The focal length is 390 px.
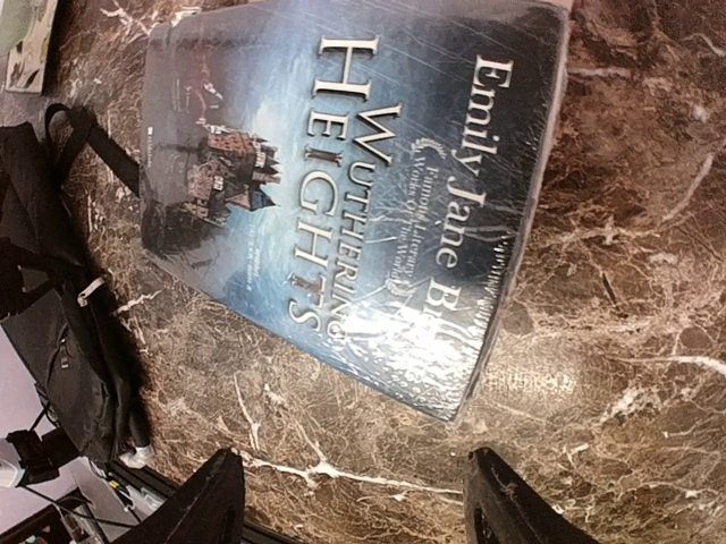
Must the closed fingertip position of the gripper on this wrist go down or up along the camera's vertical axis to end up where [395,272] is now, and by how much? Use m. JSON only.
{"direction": "up", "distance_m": 0.052}

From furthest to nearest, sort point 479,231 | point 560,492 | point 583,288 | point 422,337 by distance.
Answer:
1. point 560,492
2. point 583,288
3. point 422,337
4. point 479,231

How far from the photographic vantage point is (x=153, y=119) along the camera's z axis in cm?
19.0

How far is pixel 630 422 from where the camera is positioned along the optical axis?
0.163m

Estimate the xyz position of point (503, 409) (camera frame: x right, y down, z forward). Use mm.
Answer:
(83, 76, 195)

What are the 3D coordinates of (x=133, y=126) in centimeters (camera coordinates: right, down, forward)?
(-18.5, -12.4, 27.7)

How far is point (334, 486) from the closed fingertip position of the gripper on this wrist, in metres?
0.205

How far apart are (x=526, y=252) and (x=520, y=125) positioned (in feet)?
0.292

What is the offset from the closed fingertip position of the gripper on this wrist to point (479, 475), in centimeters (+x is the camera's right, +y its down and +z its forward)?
(3.2, -0.1, -0.8)

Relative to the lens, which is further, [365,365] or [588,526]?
[588,526]

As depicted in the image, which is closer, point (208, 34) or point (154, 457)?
point (208, 34)

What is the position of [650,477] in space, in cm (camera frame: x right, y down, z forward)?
(17.7, 12.1, 16.1)

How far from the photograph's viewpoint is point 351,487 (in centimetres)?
25.8

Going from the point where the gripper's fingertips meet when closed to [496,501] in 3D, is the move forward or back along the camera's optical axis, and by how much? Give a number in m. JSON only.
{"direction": "back", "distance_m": 0.022}

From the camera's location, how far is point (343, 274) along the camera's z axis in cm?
14.7

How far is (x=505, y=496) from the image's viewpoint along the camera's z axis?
0.068m

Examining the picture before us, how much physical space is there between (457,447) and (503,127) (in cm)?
18.5

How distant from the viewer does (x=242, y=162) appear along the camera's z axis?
0.525 feet

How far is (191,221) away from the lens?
192mm

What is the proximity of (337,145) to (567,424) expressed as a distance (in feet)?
0.604

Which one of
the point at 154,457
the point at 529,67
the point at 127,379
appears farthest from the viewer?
the point at 154,457

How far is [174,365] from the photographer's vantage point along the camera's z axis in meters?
0.318

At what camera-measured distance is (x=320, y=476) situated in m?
0.269

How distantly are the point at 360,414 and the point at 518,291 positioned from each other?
12.6 centimetres

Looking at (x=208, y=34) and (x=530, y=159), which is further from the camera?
(x=208, y=34)

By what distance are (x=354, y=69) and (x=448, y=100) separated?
3.6 centimetres

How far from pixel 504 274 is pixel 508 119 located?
0.156ft
